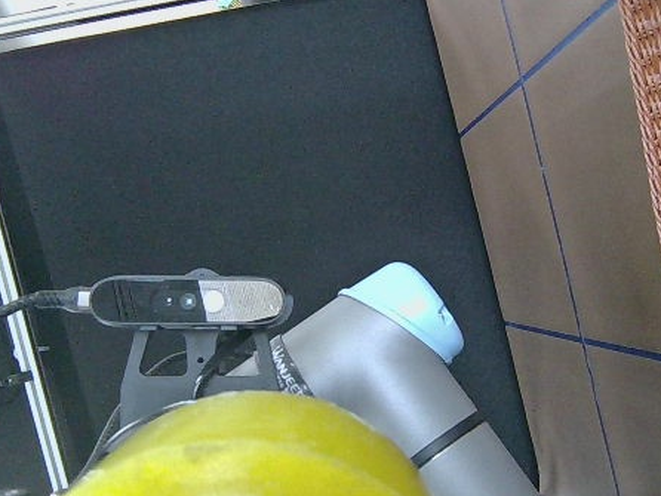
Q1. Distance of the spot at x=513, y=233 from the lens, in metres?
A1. 1.208 metres

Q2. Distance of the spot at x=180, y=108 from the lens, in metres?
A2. 1.422 metres

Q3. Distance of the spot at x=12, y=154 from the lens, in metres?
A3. 1.409 metres

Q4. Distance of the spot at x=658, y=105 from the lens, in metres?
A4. 0.577 metres

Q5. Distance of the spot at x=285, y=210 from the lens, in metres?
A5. 1.426 metres

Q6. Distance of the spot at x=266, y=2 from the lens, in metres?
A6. 1.429 metres

